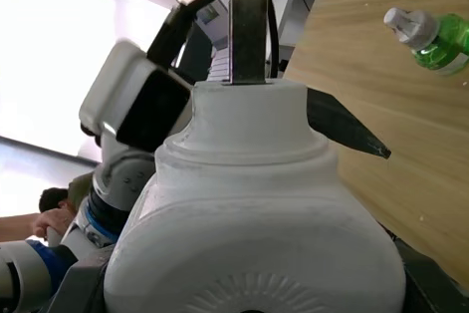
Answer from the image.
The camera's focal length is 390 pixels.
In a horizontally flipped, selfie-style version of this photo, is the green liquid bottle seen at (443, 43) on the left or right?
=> left
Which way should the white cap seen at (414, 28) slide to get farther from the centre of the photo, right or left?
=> right
